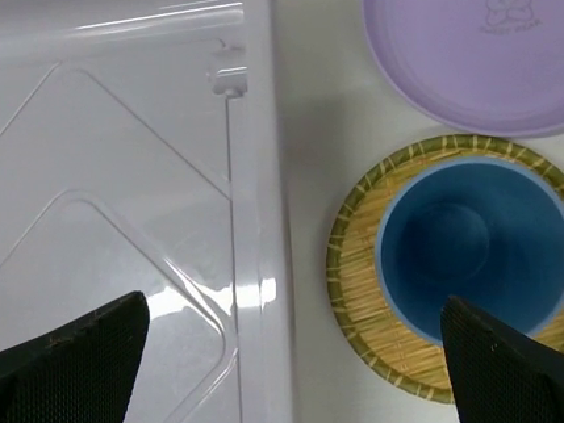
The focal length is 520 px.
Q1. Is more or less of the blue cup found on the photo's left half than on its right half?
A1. less

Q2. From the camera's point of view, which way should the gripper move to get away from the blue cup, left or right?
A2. left

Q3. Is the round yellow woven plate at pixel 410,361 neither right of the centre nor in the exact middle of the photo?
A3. no

